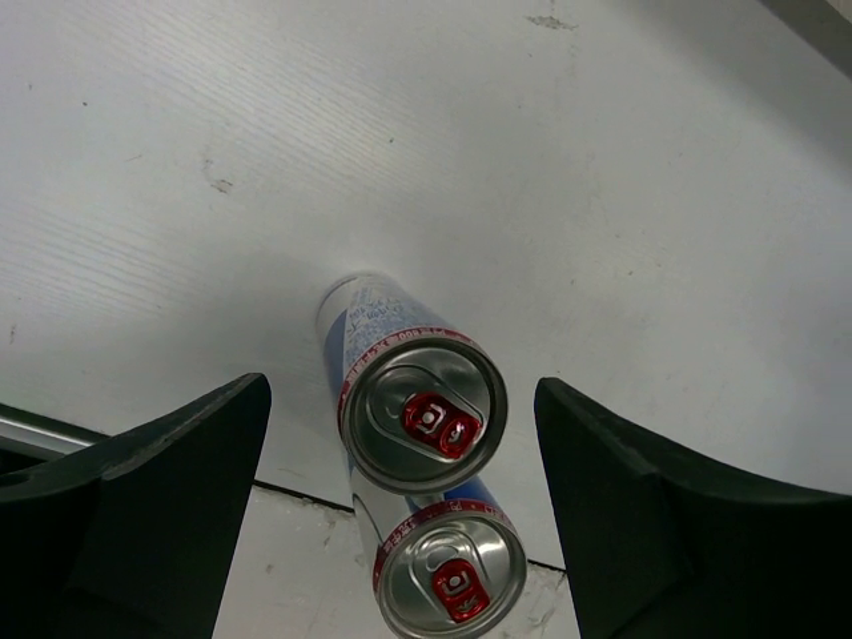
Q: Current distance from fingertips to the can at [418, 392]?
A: Distance is 0.5 cm.
